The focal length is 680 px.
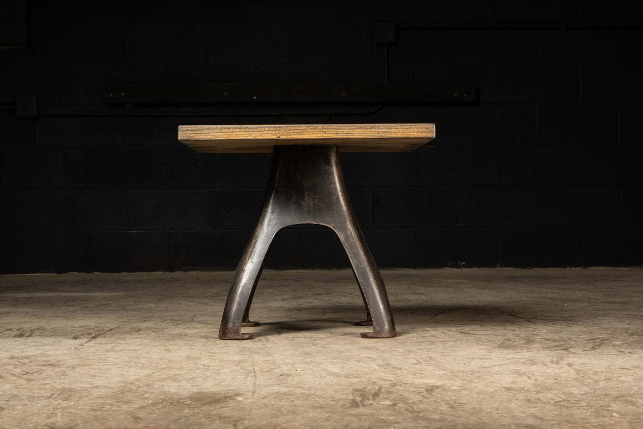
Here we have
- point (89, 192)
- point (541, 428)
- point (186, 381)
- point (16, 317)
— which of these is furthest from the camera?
point (89, 192)

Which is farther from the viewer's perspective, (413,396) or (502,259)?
(502,259)

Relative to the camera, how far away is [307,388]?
133 cm

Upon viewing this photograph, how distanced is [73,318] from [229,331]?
2.20 ft

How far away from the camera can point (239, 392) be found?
130cm

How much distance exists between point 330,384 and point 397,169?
254 cm

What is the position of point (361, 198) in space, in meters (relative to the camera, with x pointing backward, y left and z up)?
(-3.79, -0.22, 0.09)

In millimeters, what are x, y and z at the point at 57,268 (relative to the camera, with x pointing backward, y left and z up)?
(-3709, 1435, -293)

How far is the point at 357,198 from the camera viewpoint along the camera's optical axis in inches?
149

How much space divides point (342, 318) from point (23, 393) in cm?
110

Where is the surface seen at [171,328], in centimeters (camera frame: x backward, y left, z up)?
(-204, 45, -34)

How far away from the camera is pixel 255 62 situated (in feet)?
12.4

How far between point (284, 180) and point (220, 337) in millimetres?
460

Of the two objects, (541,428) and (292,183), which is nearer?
(541,428)

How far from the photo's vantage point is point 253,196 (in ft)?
12.3

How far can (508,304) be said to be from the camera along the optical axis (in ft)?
8.22

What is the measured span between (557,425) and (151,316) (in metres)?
1.51

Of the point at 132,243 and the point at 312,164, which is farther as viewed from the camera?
the point at 132,243

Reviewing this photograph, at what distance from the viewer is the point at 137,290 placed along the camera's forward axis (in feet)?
9.85

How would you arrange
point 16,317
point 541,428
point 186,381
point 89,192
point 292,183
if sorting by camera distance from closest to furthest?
1. point 541,428
2. point 186,381
3. point 292,183
4. point 16,317
5. point 89,192

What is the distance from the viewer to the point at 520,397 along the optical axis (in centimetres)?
126

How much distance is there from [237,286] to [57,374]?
54cm

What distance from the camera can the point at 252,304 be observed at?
2538 mm
